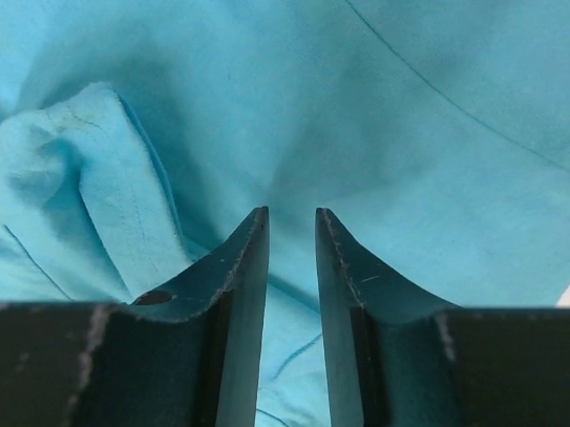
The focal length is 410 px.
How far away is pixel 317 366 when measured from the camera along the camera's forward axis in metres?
0.201

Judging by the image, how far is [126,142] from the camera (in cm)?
12.7

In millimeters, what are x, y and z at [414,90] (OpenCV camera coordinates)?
(43, -41, 134)

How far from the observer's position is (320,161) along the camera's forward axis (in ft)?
0.487

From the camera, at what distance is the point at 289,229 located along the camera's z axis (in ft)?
0.538

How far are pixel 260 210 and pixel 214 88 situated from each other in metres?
0.043

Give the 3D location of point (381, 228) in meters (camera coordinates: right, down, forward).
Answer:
(0.038, 0.006, 0.163)

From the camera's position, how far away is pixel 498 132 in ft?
0.463

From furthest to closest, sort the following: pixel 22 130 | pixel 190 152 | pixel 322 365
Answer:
1. pixel 322 365
2. pixel 190 152
3. pixel 22 130

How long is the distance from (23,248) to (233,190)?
0.284 ft

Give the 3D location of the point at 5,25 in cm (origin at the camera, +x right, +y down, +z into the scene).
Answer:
(-8.7, -5.8, 12.6)

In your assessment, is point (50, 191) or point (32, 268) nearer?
point (50, 191)

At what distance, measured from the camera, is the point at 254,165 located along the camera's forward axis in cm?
15.0

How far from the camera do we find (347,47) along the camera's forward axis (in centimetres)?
12.8

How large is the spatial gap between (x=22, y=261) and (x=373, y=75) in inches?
6.02

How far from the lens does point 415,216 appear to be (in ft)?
0.524

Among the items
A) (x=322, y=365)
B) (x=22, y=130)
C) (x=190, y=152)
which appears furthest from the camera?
(x=322, y=365)

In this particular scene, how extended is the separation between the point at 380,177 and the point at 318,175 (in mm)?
23

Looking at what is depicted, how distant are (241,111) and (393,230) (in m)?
0.075

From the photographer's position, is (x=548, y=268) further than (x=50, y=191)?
Yes

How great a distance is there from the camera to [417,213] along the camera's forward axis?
15.9 cm

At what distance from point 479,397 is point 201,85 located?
125mm

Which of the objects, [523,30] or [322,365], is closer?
[523,30]
